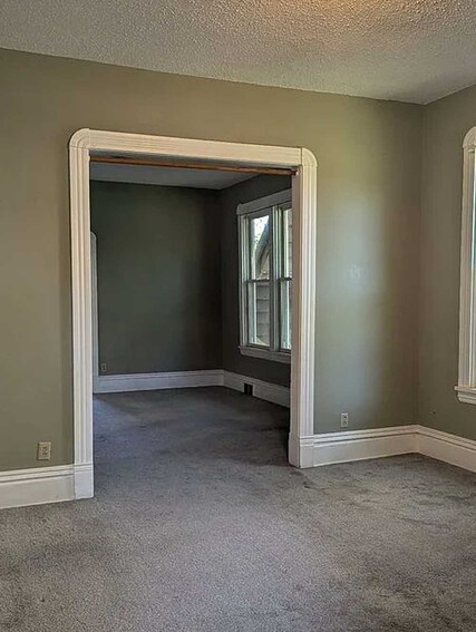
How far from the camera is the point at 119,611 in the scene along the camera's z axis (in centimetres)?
256

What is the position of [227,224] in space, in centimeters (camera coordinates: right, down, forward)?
(-13, -122, 872)

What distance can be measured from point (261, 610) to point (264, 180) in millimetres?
5749

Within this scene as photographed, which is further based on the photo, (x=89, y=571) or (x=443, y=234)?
(x=443, y=234)

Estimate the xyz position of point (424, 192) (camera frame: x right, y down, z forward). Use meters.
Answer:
(1.46, -0.96, 5.03)

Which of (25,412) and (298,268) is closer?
(25,412)

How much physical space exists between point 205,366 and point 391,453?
170 inches

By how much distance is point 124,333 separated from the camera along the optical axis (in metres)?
8.51

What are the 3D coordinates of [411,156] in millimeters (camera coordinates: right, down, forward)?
(1353, -1235, 5015)

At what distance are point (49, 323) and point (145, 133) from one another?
1.35m

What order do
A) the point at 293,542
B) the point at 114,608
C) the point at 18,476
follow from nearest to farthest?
the point at 114,608 < the point at 293,542 < the point at 18,476

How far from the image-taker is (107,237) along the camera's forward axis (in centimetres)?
845

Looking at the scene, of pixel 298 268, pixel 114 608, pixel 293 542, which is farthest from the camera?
pixel 298 268

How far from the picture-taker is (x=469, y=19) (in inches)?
134

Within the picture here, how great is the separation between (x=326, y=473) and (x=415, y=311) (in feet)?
4.93

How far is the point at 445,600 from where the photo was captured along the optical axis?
260cm

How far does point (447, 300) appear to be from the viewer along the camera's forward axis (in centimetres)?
479

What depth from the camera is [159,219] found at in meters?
8.69

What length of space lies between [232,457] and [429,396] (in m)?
1.62

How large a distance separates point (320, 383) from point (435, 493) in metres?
1.16

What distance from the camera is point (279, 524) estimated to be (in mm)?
3531

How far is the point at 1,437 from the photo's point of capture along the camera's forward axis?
388 cm
